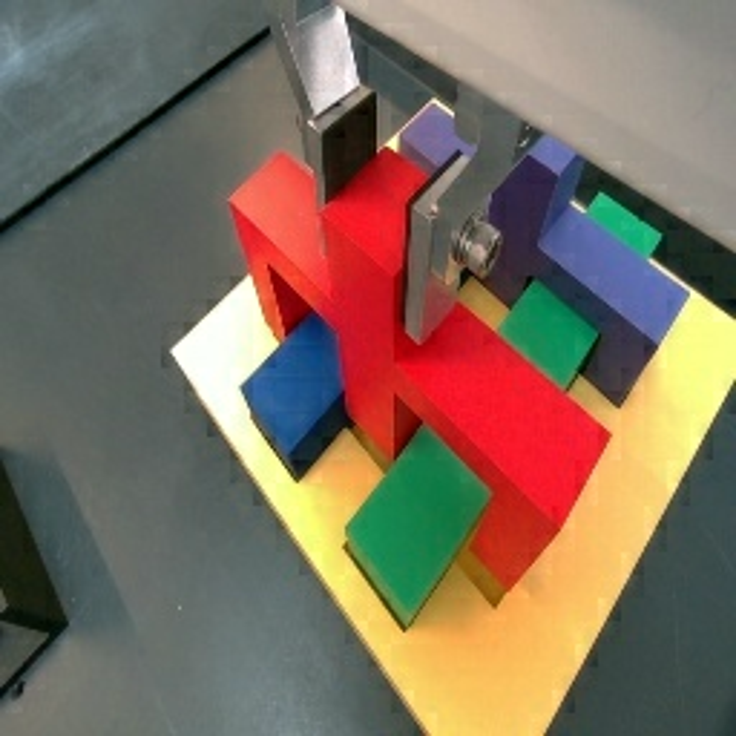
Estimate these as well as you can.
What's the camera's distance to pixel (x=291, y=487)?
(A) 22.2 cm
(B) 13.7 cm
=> (A) 22.2 cm
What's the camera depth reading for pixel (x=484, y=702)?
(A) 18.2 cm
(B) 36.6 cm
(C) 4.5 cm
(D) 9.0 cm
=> (A) 18.2 cm
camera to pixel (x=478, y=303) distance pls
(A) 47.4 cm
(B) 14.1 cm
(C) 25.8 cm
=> (C) 25.8 cm
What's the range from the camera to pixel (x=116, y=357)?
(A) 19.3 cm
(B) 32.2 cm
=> (B) 32.2 cm
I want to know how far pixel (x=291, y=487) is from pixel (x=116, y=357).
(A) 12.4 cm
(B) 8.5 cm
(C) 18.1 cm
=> (C) 18.1 cm
